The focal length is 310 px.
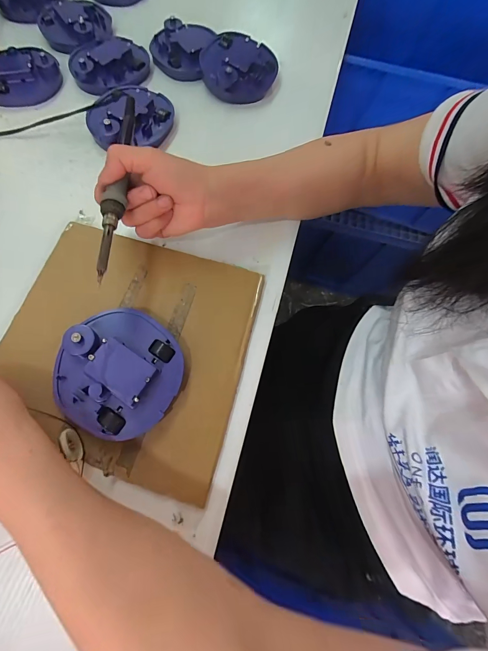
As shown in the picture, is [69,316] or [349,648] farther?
[69,316]

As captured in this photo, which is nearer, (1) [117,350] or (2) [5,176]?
(1) [117,350]

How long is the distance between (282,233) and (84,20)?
0.438 m

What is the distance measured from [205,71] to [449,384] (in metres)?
0.460

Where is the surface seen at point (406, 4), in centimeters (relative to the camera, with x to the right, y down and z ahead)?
(37.5, -76.9, 71.0)

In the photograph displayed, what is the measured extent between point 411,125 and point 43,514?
437 millimetres

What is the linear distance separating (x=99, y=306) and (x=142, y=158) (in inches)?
5.67

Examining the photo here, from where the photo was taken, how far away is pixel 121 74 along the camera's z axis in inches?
14.61

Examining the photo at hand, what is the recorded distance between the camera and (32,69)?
1.118 ft

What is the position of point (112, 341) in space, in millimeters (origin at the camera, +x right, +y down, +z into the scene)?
(-120, 12, 262)

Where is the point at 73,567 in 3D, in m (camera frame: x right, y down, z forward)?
(-0.095, 0.128, 0.168)

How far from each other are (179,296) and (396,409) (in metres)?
0.210

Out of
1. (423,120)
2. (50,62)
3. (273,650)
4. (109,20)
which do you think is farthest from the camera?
(109,20)

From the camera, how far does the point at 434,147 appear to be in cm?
27.7

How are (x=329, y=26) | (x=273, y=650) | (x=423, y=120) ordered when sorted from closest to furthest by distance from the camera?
1. (x=273, y=650)
2. (x=423, y=120)
3. (x=329, y=26)

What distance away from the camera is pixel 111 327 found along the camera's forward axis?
26.7 centimetres

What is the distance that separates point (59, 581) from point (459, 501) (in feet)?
0.759

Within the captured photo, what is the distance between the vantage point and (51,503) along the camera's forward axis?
0.180 metres

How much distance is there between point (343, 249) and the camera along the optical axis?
41.22 inches

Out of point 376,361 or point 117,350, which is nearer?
point 117,350

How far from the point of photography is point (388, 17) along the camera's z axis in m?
0.715

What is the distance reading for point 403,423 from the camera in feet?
0.849

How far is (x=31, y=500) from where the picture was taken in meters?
0.178
